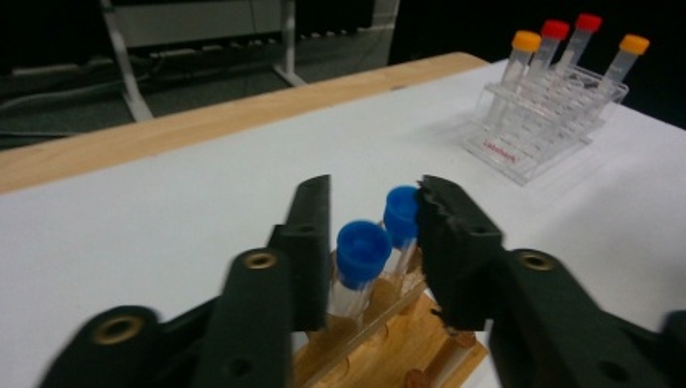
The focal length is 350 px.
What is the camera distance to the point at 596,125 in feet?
1.304

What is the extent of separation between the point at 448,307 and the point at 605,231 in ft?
1.003

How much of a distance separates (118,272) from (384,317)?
18.5 cm

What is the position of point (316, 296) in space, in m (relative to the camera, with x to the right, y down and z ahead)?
(-0.006, 0.023, 0.079)

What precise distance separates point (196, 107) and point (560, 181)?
1.542m

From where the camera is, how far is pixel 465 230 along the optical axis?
0.245 feet

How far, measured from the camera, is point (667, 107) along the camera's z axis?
793mm

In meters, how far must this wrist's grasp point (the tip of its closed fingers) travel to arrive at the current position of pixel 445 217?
0.035

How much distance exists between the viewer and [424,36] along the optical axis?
4.692ft

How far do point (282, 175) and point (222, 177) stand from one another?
0.168ft

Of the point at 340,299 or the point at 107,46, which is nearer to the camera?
the point at 340,299

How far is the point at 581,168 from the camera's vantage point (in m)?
0.379

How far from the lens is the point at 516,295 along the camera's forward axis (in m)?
0.062

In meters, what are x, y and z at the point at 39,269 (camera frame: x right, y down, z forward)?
(-0.191, 0.047, 0.220)

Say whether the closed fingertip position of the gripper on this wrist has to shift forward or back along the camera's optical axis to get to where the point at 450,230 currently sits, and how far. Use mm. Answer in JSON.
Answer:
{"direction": "back", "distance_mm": 35}

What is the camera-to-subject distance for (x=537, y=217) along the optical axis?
310mm

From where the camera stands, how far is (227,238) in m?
0.255

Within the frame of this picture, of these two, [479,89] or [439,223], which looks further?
[479,89]

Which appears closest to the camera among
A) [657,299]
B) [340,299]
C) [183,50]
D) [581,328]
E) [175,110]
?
[581,328]

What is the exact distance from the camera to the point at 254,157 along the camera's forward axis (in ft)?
1.085

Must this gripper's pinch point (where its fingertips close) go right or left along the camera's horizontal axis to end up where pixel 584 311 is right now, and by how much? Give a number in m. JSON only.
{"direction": "right", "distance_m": 0.029}

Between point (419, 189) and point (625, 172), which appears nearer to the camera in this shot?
point (419, 189)

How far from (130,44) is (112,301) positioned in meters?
1.546

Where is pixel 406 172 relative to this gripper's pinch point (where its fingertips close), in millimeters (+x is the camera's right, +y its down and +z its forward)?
(52, -29, 226)

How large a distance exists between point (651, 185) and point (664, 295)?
0.535ft

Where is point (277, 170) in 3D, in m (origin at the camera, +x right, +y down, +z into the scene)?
(-0.060, -0.022, 0.319)

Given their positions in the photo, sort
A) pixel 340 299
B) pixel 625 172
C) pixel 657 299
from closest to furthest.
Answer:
pixel 340 299, pixel 657 299, pixel 625 172
